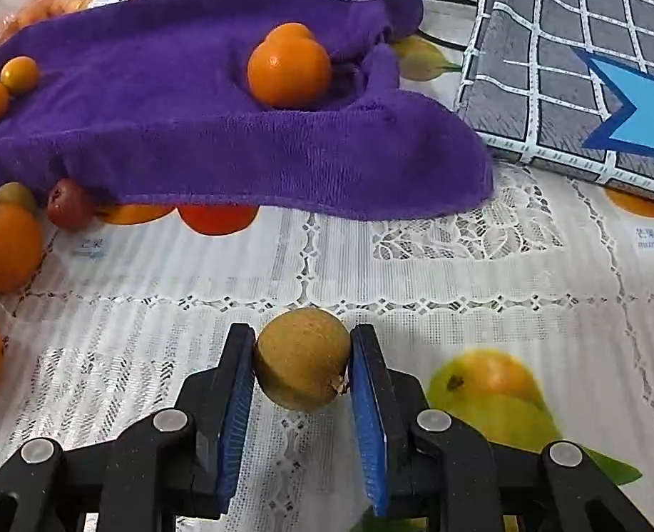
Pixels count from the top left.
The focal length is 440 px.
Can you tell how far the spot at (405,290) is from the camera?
Roughly 15.3 centimetres from the viewpoint.
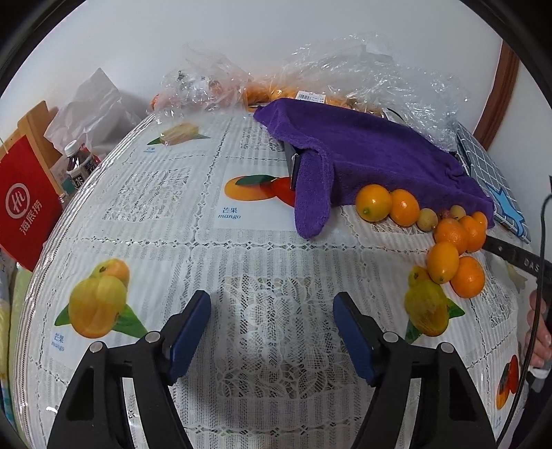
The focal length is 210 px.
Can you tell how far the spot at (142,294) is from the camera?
Roughly 11.2 centimetres from the viewpoint.
